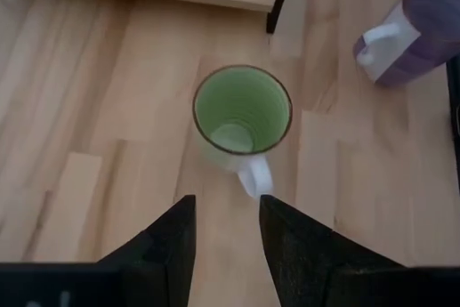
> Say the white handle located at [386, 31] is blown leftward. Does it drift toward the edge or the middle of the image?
the middle
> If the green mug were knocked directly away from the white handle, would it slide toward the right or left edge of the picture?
left
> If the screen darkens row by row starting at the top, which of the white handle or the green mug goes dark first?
the white handle
